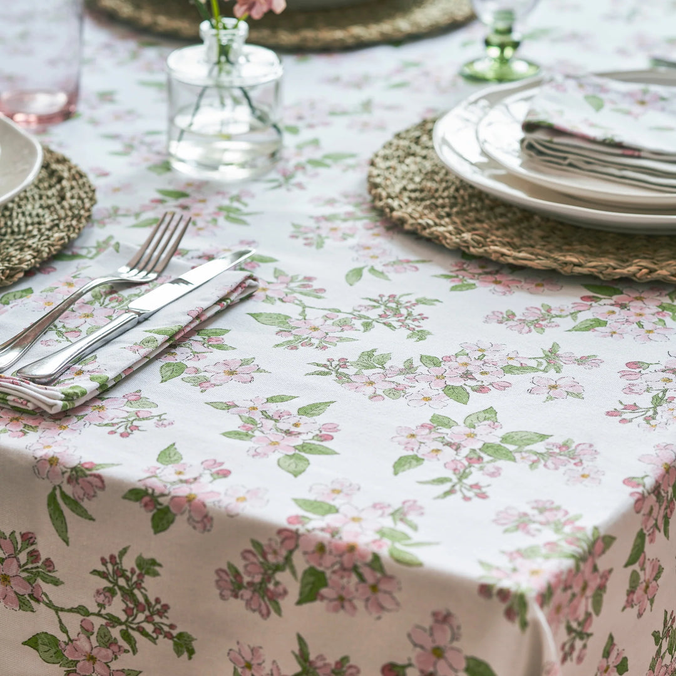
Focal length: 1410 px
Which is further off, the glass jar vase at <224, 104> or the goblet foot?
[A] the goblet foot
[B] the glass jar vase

[A]

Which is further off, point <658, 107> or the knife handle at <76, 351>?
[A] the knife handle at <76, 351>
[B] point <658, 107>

[B]

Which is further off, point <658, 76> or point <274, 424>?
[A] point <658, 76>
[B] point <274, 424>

[A]

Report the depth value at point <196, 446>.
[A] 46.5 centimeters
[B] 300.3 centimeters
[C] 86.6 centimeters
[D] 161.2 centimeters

[C]

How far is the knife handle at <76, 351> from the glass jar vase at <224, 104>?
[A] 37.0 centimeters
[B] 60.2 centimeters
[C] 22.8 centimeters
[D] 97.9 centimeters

[A]

